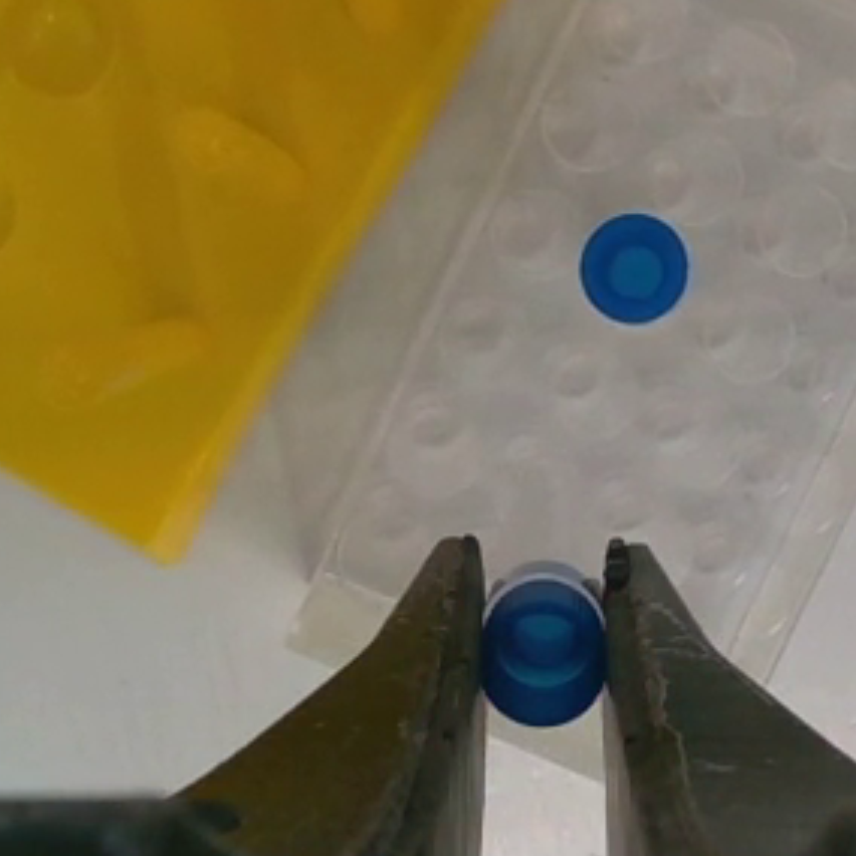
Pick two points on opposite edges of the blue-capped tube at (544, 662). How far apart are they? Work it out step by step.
Real size ≈ 1.7 cm
Edge pixels: (544, 562), (544, 727)
Apparent size = 727 − 562 = 165 px
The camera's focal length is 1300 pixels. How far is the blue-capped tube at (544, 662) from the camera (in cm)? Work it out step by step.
Distance from the camera = focal length × real size / apparent size = 1300 × 1.7 / 165 = 13.4 cm
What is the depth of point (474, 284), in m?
0.234
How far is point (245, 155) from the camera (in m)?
0.214
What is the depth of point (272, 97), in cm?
21.7
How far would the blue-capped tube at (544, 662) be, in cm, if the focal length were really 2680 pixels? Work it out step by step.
Distance from the camera = focal length × real size / apparent size = 2680 × 1.7 / 165 = 27.6 cm
